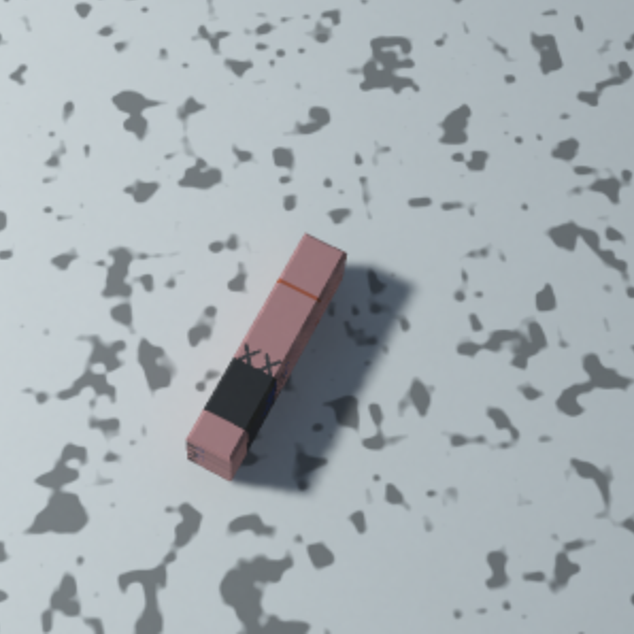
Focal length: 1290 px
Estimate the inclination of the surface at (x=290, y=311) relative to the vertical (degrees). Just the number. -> 90
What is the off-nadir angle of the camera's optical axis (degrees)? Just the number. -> 23
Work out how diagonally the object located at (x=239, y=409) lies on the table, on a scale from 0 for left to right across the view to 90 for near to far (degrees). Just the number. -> 63
